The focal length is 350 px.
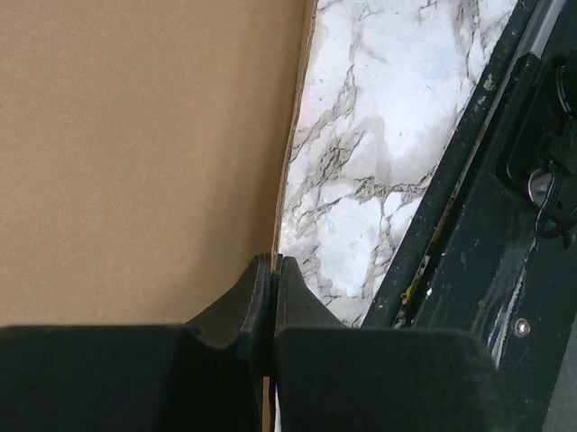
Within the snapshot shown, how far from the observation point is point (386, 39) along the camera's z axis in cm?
22.1

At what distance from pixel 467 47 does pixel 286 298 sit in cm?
24.0

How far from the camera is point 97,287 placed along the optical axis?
0.149 metres

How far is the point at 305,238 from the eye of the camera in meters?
0.191

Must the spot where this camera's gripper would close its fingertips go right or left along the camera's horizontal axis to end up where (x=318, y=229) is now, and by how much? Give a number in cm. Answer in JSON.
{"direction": "right", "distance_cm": 2.2}

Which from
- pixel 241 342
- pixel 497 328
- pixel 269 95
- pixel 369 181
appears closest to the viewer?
pixel 241 342

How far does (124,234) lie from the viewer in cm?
15.4

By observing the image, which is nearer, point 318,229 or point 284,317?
point 284,317

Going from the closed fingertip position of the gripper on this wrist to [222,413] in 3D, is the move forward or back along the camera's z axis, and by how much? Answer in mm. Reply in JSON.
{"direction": "back", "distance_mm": 90}

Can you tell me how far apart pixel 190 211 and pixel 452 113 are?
0.182m

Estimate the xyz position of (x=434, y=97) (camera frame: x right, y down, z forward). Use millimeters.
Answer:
(94, -81, 230)

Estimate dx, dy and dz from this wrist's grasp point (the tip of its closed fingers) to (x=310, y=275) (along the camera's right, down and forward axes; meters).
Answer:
(0.017, 0.011, 0.041)

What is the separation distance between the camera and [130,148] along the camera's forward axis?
0.518 feet

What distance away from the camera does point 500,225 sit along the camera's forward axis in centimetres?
24.1

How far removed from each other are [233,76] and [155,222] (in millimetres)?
84

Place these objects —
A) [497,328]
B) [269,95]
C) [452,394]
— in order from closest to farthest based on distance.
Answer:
[452,394] < [269,95] < [497,328]

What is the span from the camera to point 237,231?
0.571ft

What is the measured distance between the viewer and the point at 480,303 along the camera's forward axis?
0.753 ft

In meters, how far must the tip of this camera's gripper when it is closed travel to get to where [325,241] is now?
0.053

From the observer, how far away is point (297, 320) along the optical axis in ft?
0.267

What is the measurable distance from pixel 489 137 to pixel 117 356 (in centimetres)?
27.7

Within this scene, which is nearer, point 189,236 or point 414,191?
point 189,236

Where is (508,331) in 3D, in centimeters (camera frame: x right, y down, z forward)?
(14.3, 7.3, 23.0)

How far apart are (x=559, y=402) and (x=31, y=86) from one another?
1.167ft

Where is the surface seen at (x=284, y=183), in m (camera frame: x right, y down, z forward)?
(-0.004, -0.020, 0.188)

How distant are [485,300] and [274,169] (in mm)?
165
